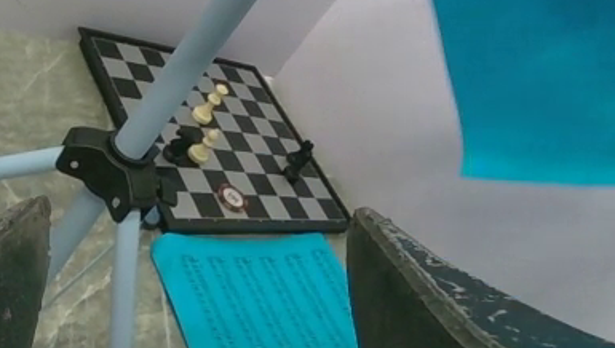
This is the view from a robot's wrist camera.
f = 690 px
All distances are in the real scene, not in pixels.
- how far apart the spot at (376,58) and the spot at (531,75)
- 50.3 centimeters
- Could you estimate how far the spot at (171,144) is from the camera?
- 77.4 centimeters
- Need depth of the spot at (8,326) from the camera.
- 11.6 centimeters
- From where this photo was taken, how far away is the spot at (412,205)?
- 99.9 centimeters
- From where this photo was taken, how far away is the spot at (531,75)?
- 54.7 centimeters
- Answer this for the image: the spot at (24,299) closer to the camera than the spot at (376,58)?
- Yes
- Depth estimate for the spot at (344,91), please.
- 106.9 centimeters
